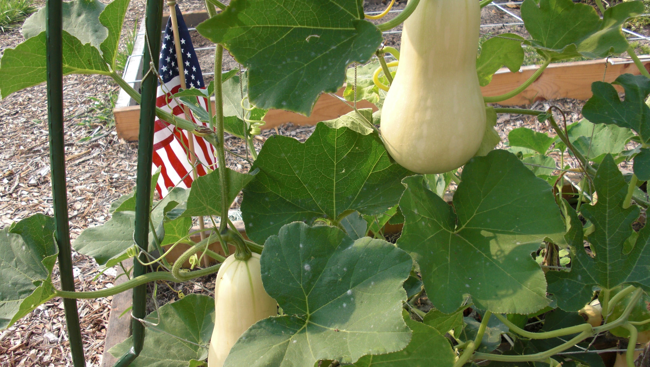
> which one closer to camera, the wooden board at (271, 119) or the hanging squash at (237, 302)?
hanging squash
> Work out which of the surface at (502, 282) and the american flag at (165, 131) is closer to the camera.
surface at (502, 282)
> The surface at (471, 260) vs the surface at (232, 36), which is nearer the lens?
surface at (232, 36)
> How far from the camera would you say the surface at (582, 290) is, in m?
0.633
